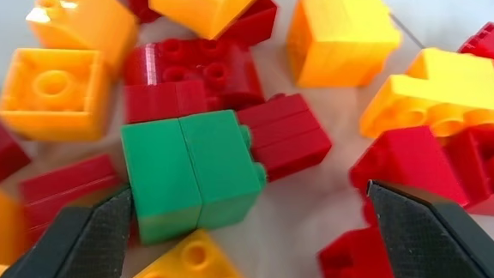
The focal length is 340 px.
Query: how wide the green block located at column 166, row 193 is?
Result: About 1.8 cm.
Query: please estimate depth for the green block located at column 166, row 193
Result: About 9.5 cm.
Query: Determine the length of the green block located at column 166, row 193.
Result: About 3.6 cm.
